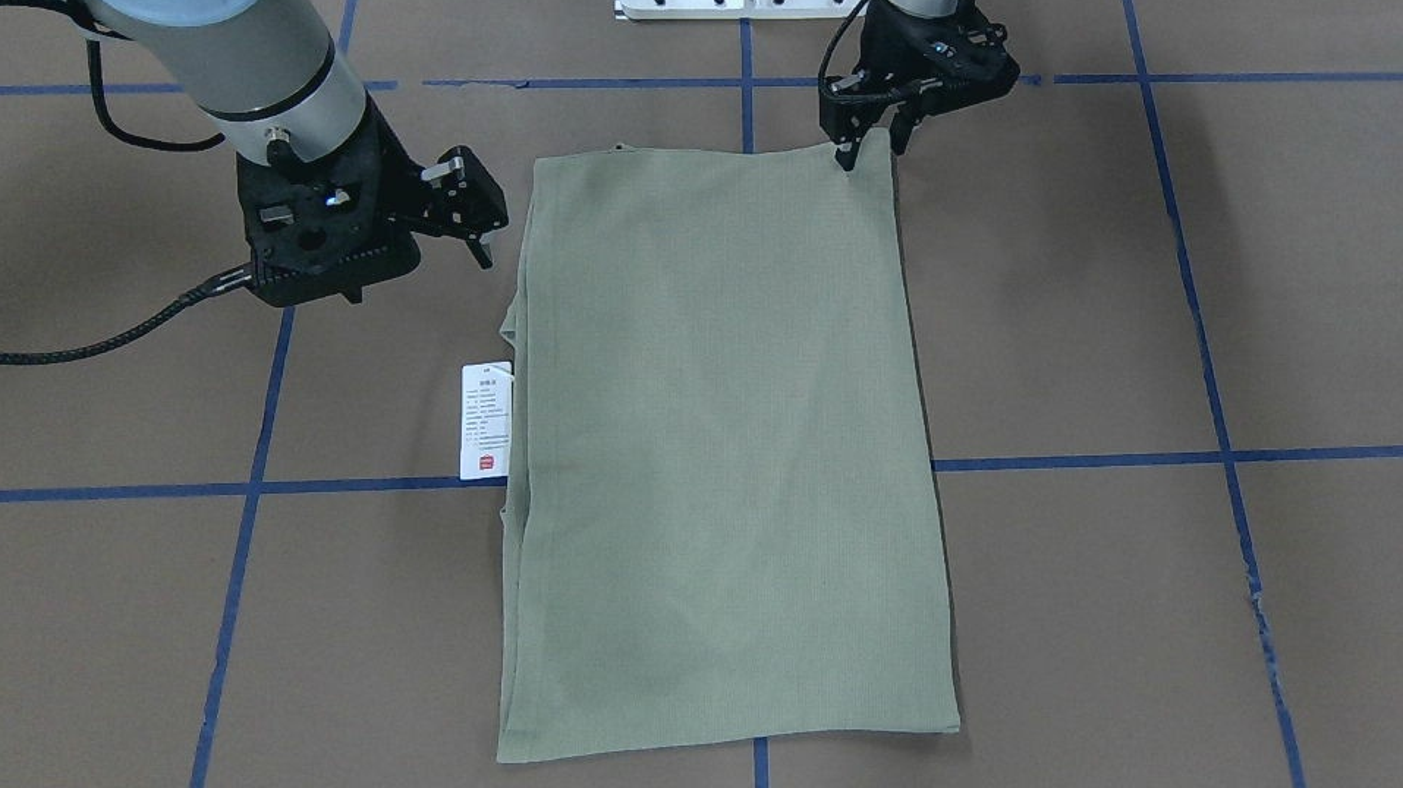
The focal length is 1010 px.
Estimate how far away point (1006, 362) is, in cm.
88.4
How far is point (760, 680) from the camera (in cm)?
75.1
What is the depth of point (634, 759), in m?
0.74
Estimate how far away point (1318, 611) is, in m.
0.81
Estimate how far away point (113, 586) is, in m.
0.78
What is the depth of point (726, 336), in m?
0.88
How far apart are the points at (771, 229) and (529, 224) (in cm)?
21.9
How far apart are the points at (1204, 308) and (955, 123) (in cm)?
29.2
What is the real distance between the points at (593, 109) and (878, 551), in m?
0.50
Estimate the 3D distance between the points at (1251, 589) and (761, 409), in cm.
42.1
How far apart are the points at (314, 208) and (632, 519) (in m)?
0.36
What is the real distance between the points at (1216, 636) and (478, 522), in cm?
59.1
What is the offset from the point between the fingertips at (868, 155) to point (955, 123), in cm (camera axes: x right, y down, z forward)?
8.6, -3.9, 3.9
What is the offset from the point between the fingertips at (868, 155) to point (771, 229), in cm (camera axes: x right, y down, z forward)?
-8.9, 7.2, -2.7
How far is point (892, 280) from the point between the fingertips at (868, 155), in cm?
13.7
